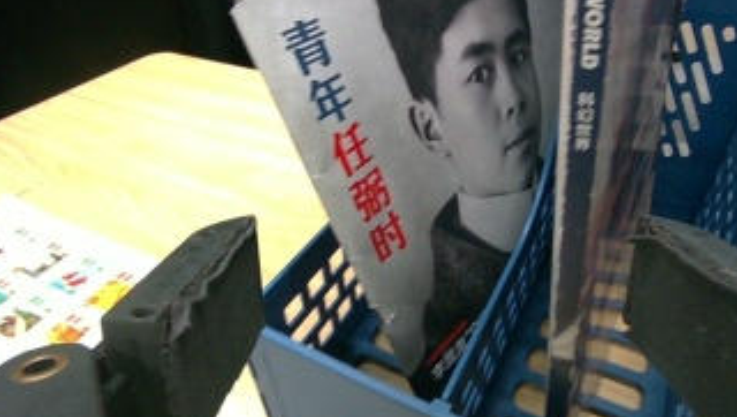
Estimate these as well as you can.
Query: Checking: how far is the grey magazine at pixel <422, 141> from point <512, 314>, in inches? Spell it out.
Result: Four inches
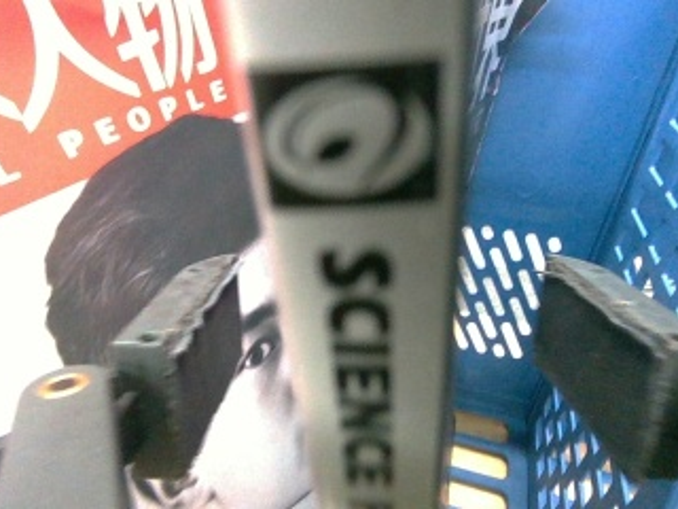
Query: Checking: how far is point <496, 143> from point <234, 219>, in inches? Spell it out.
Result: Five inches
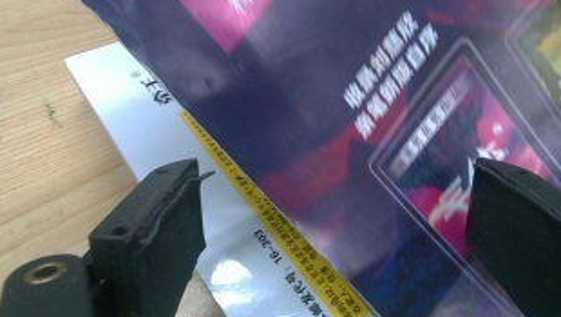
Query: Checking: how far is point <181, 2> from point <133, 227>, in inches? Spell it out.
Result: Two inches
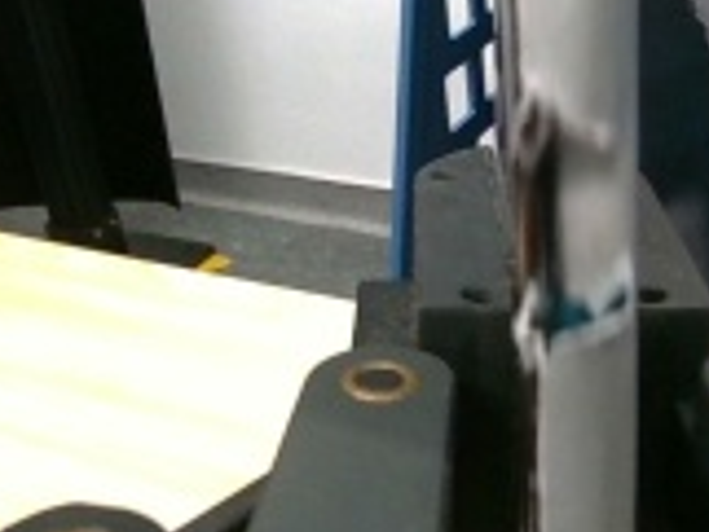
Query: Checking: how far is point <19, 362> from point <592, 397>, in inches? Spell it out.
Result: Eighteen inches
